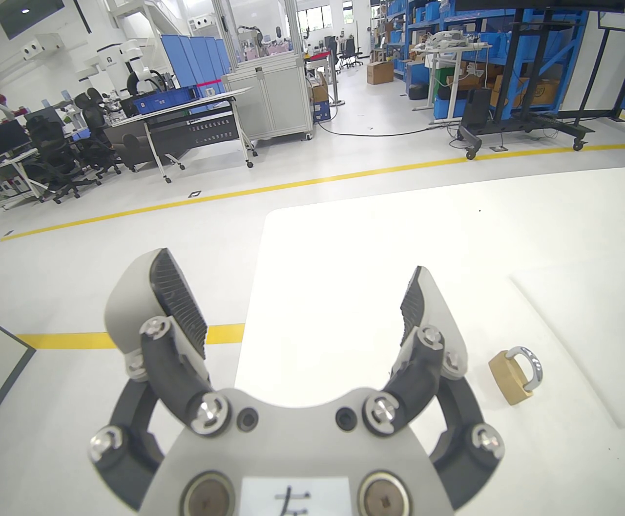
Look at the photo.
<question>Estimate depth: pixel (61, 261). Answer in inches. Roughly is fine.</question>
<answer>That's 76 inches.</answer>
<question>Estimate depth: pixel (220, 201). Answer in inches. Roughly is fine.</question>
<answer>That's 84 inches.</answer>
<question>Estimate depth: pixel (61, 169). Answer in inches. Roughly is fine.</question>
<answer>That's 126 inches.</answer>
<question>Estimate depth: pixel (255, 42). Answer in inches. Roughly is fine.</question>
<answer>That's 97 inches.</answer>
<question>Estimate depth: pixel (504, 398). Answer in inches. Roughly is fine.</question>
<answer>That's 9 inches.</answer>
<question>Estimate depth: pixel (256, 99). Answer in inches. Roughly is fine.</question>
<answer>That's 106 inches.</answer>
